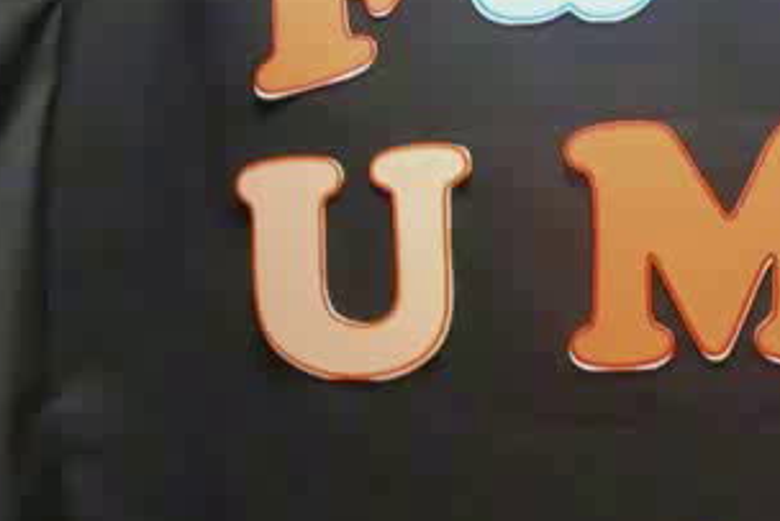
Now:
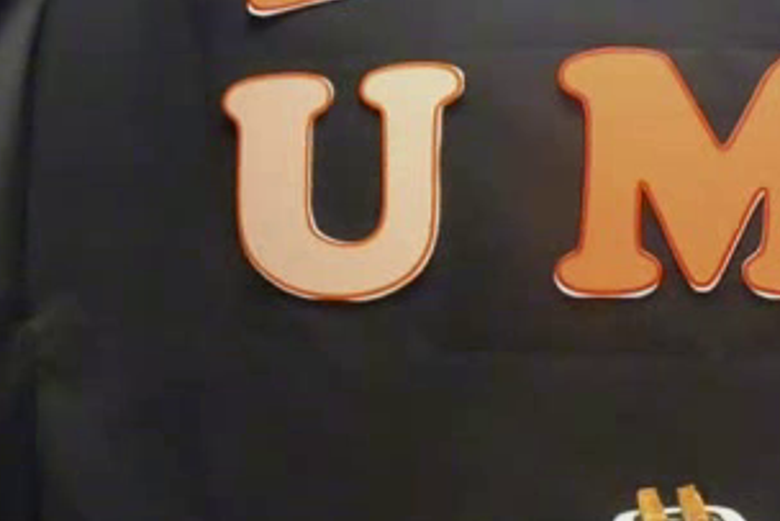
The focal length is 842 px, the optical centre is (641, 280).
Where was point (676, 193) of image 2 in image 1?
[685, 264]
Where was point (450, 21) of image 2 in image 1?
[454, 100]
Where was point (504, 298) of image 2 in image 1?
[520, 373]
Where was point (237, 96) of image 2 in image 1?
[249, 180]
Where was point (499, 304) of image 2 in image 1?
[515, 378]
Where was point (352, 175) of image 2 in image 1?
[366, 257]
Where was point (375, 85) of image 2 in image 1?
[384, 167]
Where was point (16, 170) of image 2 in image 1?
[35, 252]
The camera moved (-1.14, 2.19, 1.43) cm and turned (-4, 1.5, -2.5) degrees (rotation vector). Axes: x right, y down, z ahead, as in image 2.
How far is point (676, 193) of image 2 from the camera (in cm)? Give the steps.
In image 1: (685, 264)
Lens distortion: too large to triangulate
Depth: about 86.3 cm
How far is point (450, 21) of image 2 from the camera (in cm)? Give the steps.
In image 1: (454, 100)
Lens distortion: too large to triangulate
Depth: about 87.4 cm
